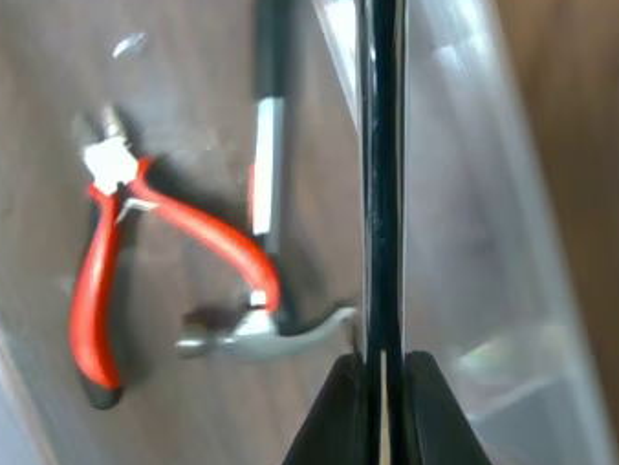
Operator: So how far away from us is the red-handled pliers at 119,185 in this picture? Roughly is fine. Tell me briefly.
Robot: Approximately 9 inches.
